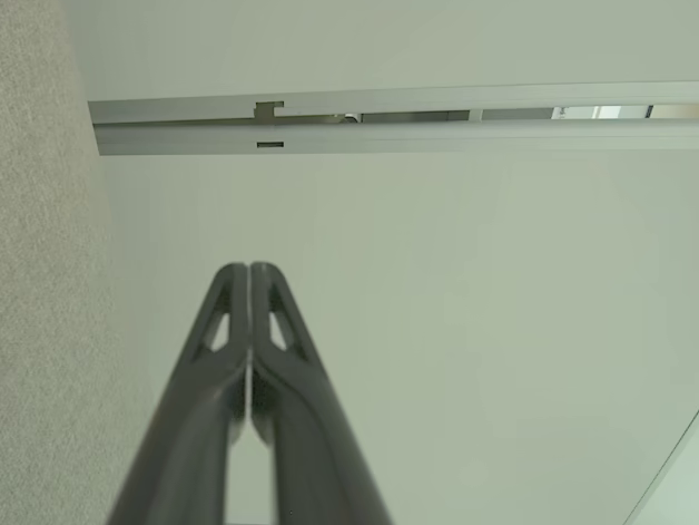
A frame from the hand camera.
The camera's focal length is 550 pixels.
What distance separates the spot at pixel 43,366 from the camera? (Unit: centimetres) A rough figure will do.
27 cm
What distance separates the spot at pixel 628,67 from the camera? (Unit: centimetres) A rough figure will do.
70 cm
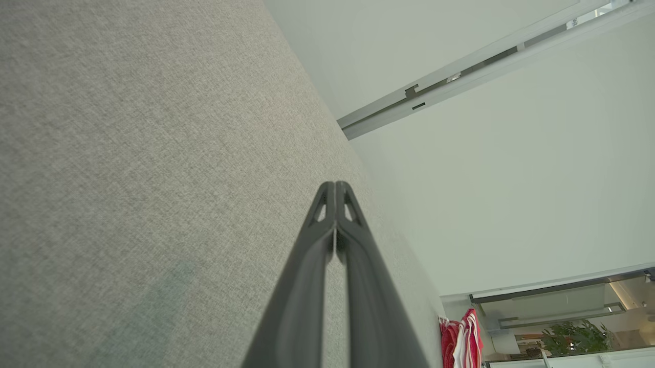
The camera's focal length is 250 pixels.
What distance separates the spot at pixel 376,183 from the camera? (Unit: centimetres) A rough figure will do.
86 cm
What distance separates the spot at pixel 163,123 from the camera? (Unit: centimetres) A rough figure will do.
15 cm
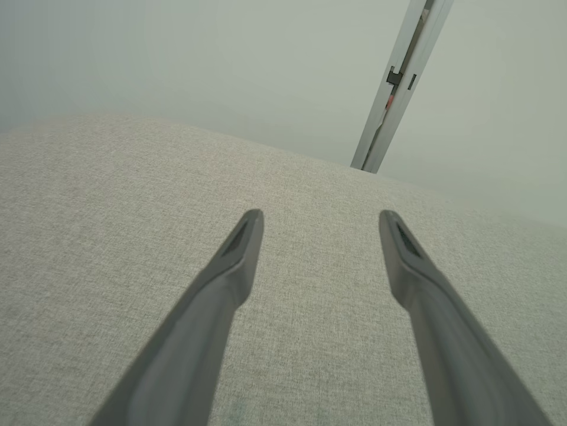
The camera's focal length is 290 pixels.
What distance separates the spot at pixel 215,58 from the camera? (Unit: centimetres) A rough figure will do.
63 cm
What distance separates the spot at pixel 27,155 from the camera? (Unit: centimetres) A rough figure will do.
31 cm
